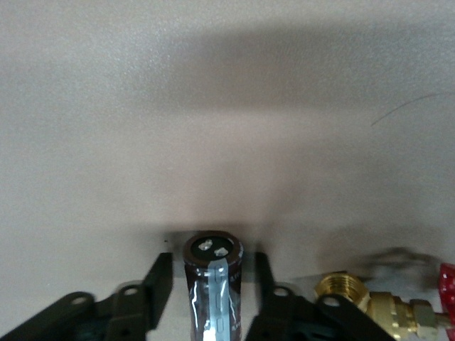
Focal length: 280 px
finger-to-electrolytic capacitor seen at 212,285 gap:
1.5 inches
